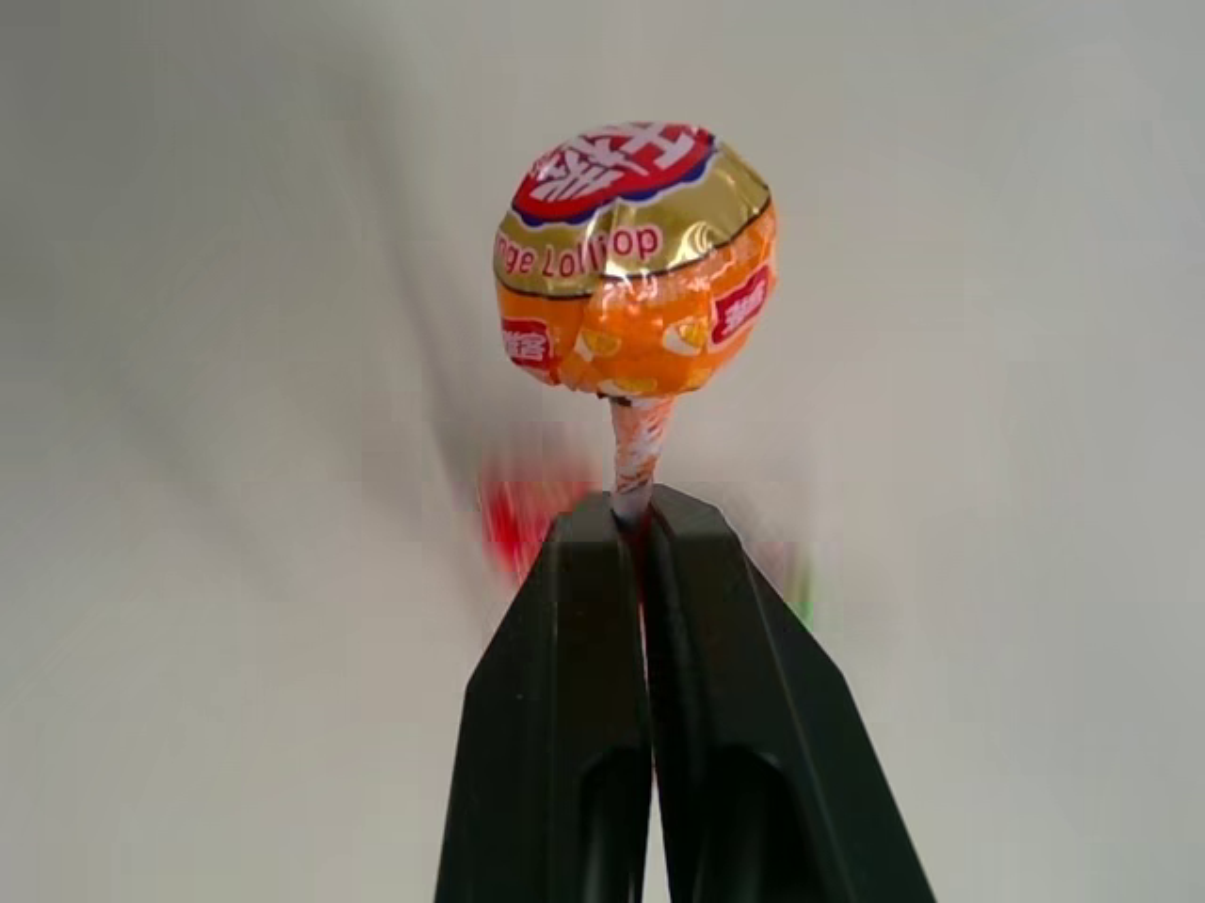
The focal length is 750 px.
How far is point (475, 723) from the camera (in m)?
0.063
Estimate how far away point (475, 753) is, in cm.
6.1
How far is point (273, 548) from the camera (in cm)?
15.8
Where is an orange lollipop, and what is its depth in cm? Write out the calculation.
Pixel: (635, 262)
Edge pixels: (499, 224), (728, 362)
Apparent size = sqrt((728 - 499)^2 + (362 - 224)^2) = 267 px
Physical size ≈ 2.9 cm
Depth = focal length * physical size / apparent size = 750 * 2.9 / 267 = 8.1 cm
